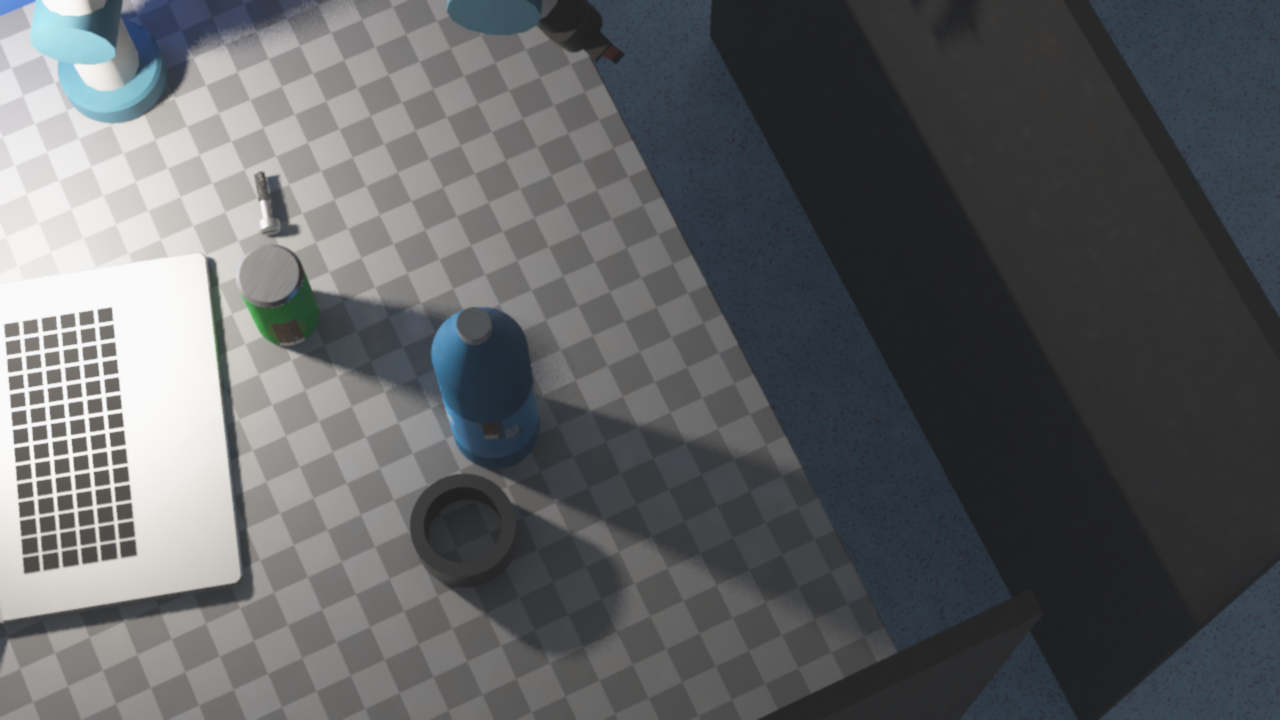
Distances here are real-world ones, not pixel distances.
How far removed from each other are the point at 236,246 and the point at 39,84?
28.7 cm

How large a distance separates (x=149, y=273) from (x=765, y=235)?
1128 mm

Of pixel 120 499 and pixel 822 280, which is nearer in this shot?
pixel 120 499

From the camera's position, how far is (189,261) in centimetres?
229.4

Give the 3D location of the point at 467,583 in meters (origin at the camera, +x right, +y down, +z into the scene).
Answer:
(-0.168, 0.218, 2.180)

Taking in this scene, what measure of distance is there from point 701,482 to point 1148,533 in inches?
19.58

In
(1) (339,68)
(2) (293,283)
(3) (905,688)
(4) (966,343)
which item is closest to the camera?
(3) (905,688)

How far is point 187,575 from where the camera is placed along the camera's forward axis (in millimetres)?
2189

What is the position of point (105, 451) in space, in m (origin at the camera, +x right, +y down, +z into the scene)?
(-0.533, 0.091, 2.228)

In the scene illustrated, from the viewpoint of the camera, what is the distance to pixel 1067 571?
2709 mm

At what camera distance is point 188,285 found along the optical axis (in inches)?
90.00

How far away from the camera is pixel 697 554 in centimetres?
220.6

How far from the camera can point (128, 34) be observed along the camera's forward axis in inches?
90.65

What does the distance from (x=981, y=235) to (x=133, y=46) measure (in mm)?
934

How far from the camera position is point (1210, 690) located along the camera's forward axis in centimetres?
297.3

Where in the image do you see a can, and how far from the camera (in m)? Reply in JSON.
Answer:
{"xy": [278, 294], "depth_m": 2.165}

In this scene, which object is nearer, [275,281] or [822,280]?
[275,281]

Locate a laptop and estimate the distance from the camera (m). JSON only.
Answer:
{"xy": [113, 441], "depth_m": 2.232}

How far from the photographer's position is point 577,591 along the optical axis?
219.4cm
